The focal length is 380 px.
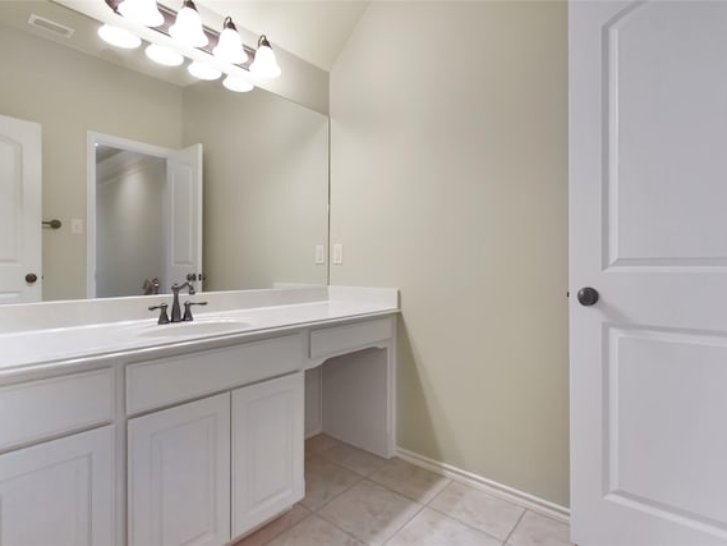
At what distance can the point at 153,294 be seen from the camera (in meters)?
1.55

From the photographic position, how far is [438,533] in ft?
4.60

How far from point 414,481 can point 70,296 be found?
1.60 m

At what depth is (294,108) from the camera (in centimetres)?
208

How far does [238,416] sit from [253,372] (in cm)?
15

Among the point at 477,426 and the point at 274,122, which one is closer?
the point at 477,426

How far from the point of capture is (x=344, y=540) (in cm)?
137

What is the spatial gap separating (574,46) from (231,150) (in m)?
1.47

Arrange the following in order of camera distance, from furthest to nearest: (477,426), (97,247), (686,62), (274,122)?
1. (274,122)
2. (477,426)
3. (97,247)
4. (686,62)

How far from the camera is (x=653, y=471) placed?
116cm

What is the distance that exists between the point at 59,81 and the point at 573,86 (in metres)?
1.77

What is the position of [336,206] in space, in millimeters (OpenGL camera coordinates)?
(-157, 386, -2197)

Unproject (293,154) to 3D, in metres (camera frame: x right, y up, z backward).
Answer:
(-0.39, 0.66, -2.10)

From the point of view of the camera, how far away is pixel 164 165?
1622 mm

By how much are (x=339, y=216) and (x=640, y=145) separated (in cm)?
143

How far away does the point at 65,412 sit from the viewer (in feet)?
2.94

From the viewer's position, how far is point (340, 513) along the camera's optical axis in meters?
1.53

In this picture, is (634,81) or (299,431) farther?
(299,431)

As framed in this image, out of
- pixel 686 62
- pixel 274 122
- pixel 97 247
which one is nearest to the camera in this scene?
pixel 686 62

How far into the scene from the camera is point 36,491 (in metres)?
0.87

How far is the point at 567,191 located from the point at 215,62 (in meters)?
1.60

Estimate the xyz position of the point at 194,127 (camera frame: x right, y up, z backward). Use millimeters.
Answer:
(-759, 655, -1700)

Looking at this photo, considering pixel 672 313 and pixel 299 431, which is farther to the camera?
pixel 299 431
